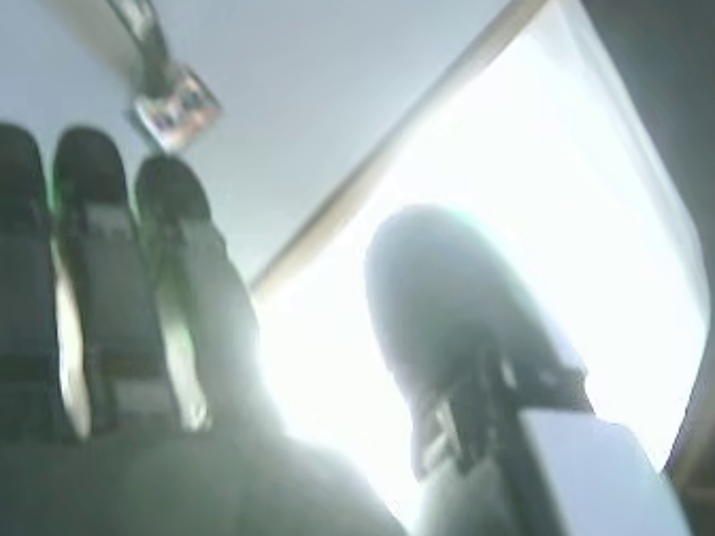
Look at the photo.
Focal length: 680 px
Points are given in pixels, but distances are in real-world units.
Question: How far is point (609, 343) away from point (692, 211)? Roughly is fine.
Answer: 30 cm

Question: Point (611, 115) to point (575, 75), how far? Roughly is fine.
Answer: 6 cm

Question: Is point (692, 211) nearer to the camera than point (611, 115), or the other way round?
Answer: Point (611, 115)

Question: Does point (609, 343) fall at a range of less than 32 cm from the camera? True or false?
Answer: False

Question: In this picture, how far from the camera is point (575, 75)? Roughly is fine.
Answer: 69 cm

